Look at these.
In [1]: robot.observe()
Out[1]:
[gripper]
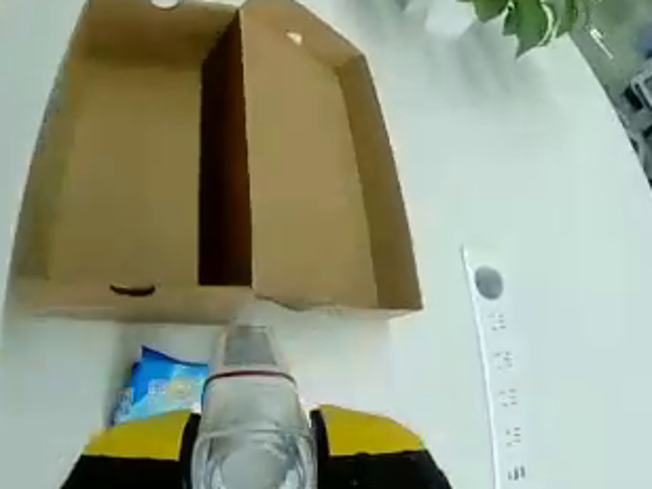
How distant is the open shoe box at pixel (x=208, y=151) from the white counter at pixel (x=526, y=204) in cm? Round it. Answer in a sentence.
Measured point to point, the white counter at pixel (x=526, y=204) and the open shoe box at pixel (x=208, y=151) are 41 cm apart.
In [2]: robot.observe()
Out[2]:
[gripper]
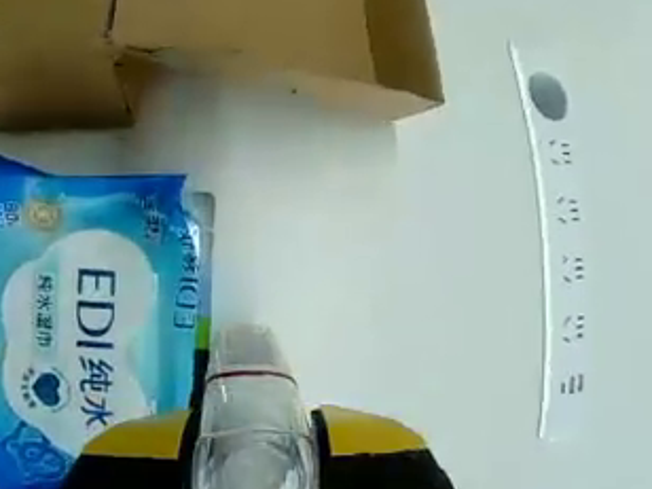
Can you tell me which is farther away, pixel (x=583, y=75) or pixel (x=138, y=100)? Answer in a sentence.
Between pixel (x=583, y=75) and pixel (x=138, y=100), the one lying at greater depth is pixel (x=583, y=75).
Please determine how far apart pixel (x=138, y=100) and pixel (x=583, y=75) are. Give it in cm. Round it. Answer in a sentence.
A straight line from pixel (x=138, y=100) to pixel (x=583, y=75) would be 35 cm long.
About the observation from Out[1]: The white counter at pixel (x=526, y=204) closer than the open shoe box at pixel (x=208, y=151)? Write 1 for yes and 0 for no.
0
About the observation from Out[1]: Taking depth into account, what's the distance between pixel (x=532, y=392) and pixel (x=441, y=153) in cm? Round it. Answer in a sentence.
The segment joining pixel (x=532, y=392) and pixel (x=441, y=153) has a length of 30 cm.
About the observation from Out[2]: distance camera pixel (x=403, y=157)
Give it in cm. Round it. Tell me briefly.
Measured from the camera, pixel (x=403, y=157) is 26 cm away.
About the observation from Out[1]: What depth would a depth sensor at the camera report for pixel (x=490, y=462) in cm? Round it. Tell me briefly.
The distance from the camera to pixel (x=490, y=462) is 39 cm.
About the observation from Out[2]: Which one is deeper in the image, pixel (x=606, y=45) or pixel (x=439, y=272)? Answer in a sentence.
Looking at pixel (x=439, y=272) and pixel (x=606, y=45), the one further back is pixel (x=606, y=45).
